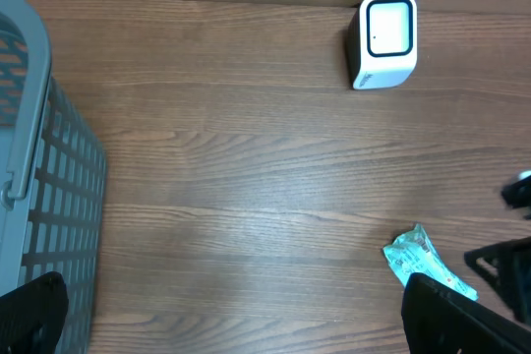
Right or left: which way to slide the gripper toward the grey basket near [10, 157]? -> The answer is left.
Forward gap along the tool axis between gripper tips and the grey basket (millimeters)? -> Something like 134 millimetres.
